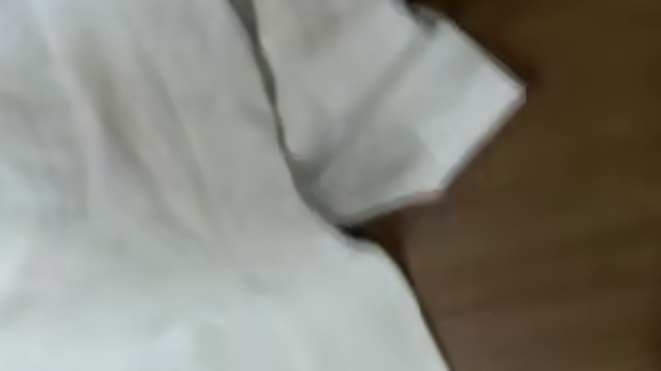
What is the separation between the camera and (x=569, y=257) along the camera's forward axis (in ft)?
0.554

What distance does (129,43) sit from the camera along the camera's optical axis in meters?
0.195

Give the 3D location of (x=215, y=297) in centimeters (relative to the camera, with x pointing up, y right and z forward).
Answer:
(-3.2, -3.3, 21.0)

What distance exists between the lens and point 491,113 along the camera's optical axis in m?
0.166

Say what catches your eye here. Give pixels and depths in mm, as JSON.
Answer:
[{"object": "white hem", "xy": [87, 277], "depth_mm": 225}]

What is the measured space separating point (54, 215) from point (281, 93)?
0.292ft

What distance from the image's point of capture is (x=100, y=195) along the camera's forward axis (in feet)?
0.702

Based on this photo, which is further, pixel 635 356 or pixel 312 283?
pixel 312 283

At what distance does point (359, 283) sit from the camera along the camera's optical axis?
0.192 meters

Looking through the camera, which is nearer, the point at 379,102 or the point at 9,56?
the point at 379,102

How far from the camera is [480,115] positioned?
167mm

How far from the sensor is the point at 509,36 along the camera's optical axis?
159mm

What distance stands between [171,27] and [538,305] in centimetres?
11.8

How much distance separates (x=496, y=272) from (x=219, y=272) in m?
0.078

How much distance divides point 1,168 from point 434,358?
14.4cm

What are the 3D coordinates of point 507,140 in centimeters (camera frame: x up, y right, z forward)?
(1.1, 4.1, 16.6)

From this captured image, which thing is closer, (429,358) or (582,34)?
(582,34)

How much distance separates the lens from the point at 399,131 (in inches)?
6.90
